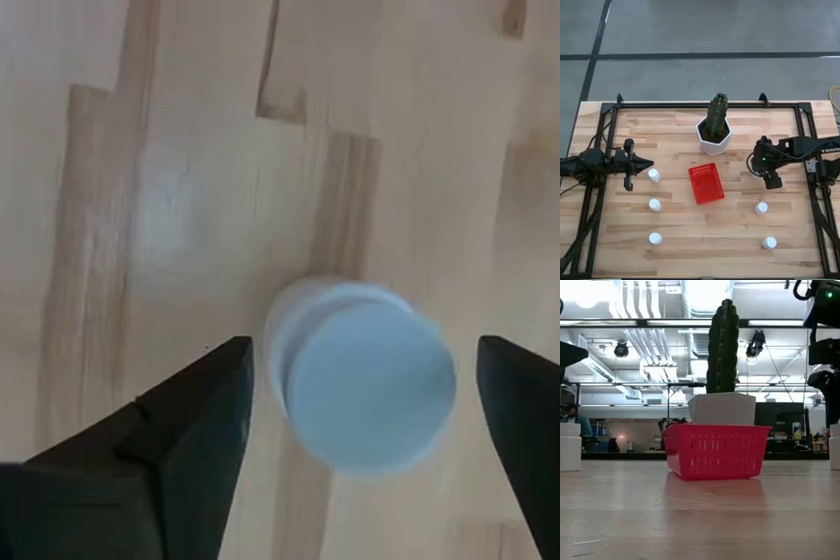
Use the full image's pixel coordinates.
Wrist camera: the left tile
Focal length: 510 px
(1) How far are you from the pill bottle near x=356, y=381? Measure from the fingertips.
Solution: 0.014 metres
